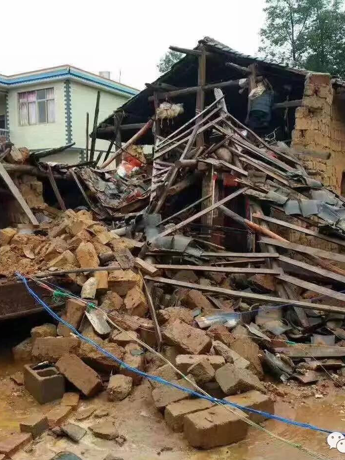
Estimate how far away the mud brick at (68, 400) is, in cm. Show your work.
Edge pixels: (62, 397), (79, 403)
Actual size ≈ 20.7 cm
Apparent size = √((79 − 62)² + (403 − 397)²) = 18 px
Focal length ≈ 470 px
Depth = focal length × actual size / apparent size = 470 × 20.7 / 18 = 540.5 cm
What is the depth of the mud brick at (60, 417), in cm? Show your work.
Edge pixels: (48, 426), (72, 407)
Actual size ≈ 32.6 cm
Apparent size = √((72 − 48)² + (426 − 407)²) = 31 px
Depth = focal length × actual size / apparent size = 470 × 32.6 / 31 = 494.3 cm
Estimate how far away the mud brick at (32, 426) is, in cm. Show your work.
Edge pixels: (19, 426), (48, 426)
Actual size ≈ 30.4 cm
Apparent size = 48 − 19 = 29 px
Depth = focal length × actual size / apparent size = 470 × 30.4 / 29 = 492.7 cm
